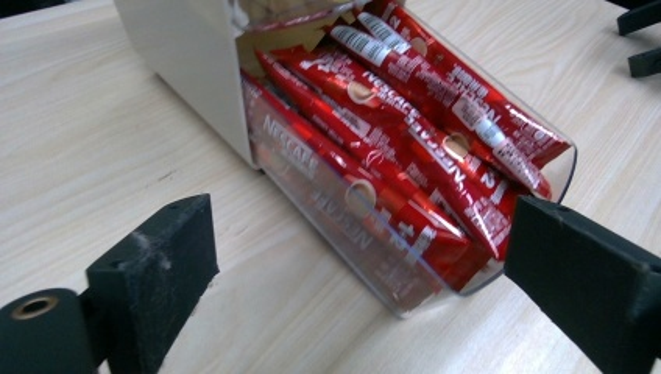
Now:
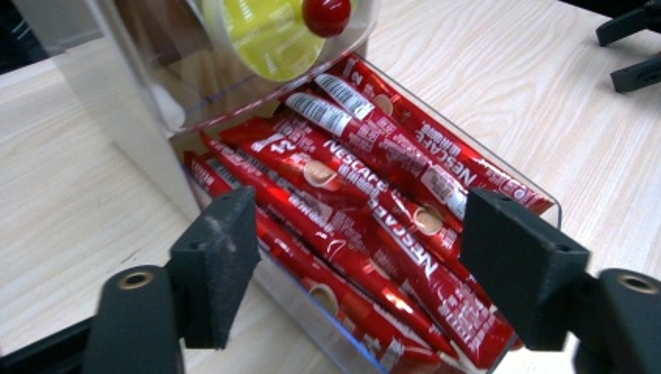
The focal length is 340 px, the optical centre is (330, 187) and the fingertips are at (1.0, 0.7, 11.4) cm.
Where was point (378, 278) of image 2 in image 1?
[410, 185]
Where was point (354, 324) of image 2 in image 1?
[390, 214]
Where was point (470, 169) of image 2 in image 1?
[495, 110]
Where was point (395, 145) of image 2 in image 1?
[430, 75]
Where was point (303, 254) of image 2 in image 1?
[344, 157]
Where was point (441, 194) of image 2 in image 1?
[471, 120]
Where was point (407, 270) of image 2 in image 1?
[438, 178]
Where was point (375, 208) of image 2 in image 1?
[411, 124]
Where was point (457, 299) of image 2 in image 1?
[482, 205]
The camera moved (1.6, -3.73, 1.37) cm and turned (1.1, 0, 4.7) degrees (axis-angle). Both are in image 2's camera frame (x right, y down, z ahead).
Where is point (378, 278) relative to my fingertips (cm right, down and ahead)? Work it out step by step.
Match in image 1: (410, 185)
Lens distortion: small
With the camera's turn undone = (410, 185) rotated by (-1.1, 0, -4.7) degrees = (410, 185)
Disparity in y = 185 − 278 = -93 px
Pixels from centre = 185 − 187 = -2 px
Depth = (focal length × move down − pixels from centre × move ahead) / disparity = (340 × (-3.73) − (-2) × 1.37) / (-93) = (-1268.2 − (-2.74)) / (-93) = -1265.46 / (-93) = 13.6 cm
Right of the camera = (x − centre x) × depth / focal length = (378 − 330) × 13.6 / 340 = 1.9 cm
Down from the camera = (y − centre y) × depth / focal length = (278 − 187) × 13.6 / 340 = 3.6 cm
Offset = (right, down, depth) − fingertips = (1.9, 3.6, 13.6) − (1.0, 0.7, 11.4) = (0.9, 2.9, 2.2) cm
If I closed now, would that point be between the fingertips? no
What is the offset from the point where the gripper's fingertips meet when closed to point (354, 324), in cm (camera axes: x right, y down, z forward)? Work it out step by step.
Match in image 1: (390, 214)
Lens distortion: small
With the camera's turn undone = (390, 214) rotated by (-1.1, 0, -4.7) degrees = (392, 216)
Disparity in y = 216 − 324 = -108 px
Pixels from centre = 216 − 187 = 29 px
Depth = (focal length × move down − pixels from centre × move ahead) / disparity = (340 × (-3.73) − 29 × 1.37) / (-108) = (-1268.2 − 39.73) / (-108) = -1307.93 / (-108) = 12.1 cm
Right of the camera = (x − centre x) × depth / focal length = (354 − 330) × 12.1 / 340 = 0.9 cm
Down from the camera = (y − centre y) × depth / focal length = (324 − 187) × 12.1 / 340 = 4.9 cm
Offset = (right, down, depth) − fingertips = (0.9, 4.9, 12.1) − (1.0, 0.7, 11.4) = (-0.1, 4.2, 0.7) cm
If I closed now, would that point be between the fingertips? no
